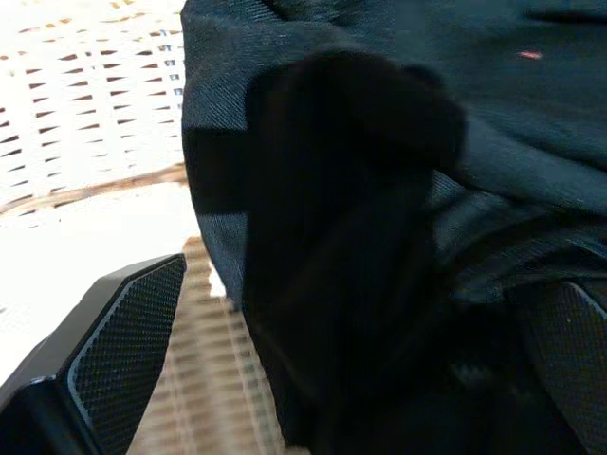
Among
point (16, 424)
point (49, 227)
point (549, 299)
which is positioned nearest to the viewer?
point (16, 424)

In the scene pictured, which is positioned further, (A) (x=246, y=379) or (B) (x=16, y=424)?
(A) (x=246, y=379)

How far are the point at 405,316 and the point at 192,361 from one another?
2.99 inches

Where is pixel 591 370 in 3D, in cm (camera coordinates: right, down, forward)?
(6.1, 3.0, 7.8)

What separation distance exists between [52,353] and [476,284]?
100mm

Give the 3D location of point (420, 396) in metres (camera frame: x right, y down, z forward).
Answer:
(0.034, 0.048, 0.107)

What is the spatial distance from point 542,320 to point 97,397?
9.9cm

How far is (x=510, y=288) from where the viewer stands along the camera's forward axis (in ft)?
0.33

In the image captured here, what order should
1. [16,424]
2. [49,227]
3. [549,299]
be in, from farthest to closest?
[49,227], [549,299], [16,424]

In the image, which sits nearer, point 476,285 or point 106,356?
point 106,356

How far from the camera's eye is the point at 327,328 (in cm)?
9.7

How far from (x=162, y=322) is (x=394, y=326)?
0.201 feet

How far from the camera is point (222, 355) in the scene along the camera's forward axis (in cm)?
13.1

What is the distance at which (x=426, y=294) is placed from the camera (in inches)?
4.06

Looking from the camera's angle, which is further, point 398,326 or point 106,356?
point 398,326

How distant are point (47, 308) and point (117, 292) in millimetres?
65

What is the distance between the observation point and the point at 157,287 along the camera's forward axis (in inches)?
3.63

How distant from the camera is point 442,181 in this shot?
0.332 feet

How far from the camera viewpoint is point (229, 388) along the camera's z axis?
0.13 meters

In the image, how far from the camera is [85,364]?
0.06 metres

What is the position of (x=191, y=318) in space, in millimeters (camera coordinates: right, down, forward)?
(-39, 31, 130)

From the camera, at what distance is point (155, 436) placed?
127 mm

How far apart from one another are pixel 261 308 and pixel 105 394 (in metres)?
0.04
